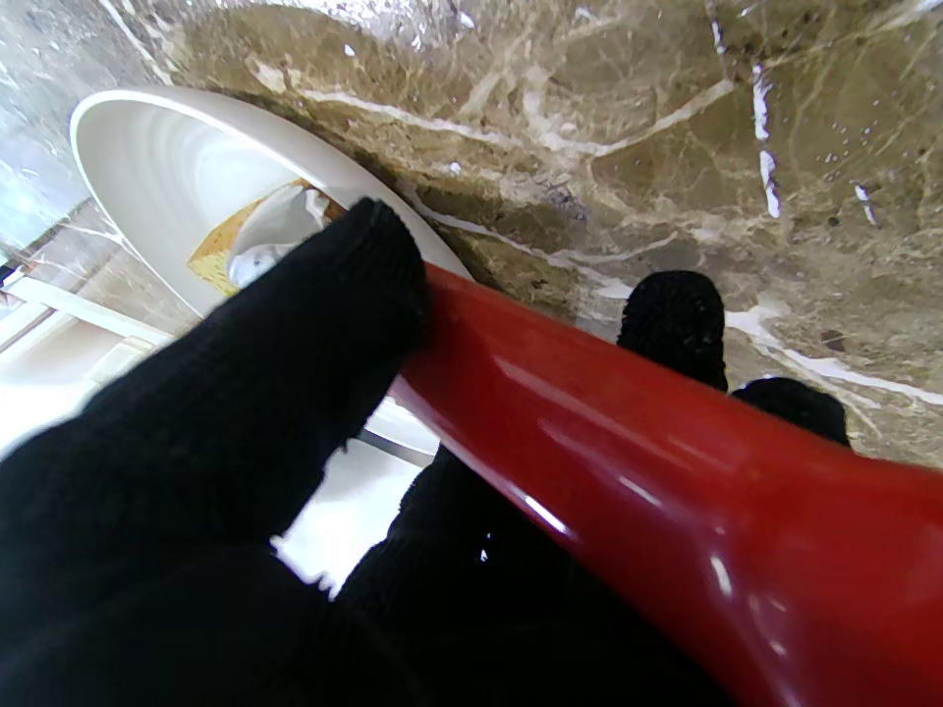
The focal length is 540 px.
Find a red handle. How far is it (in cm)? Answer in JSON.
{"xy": [851, 580], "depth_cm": 6.3}
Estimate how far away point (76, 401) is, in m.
0.713
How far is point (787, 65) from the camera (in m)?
0.119
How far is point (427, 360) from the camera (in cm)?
10.3
